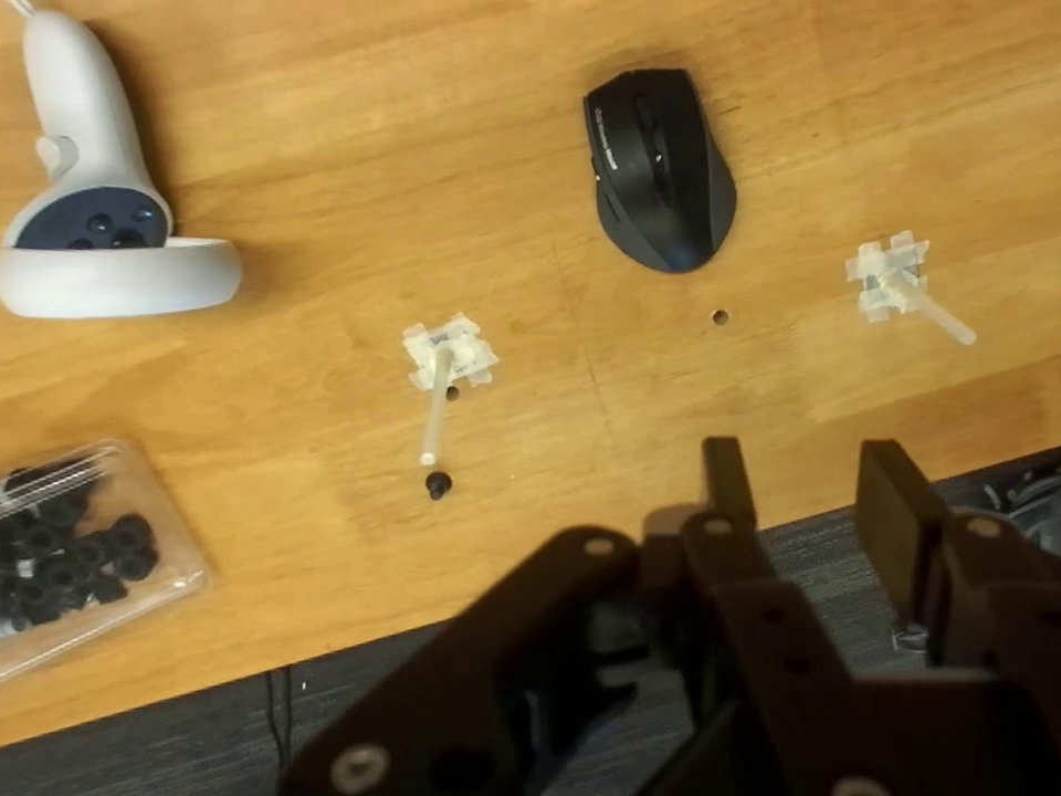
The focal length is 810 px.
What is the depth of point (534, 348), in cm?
45.7
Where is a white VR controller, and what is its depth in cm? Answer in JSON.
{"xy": [94, 263], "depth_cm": 32.9}
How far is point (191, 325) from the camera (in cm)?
43.1
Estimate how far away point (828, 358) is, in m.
0.48
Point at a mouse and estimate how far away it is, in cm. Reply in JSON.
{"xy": [659, 164], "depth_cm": 38.7}
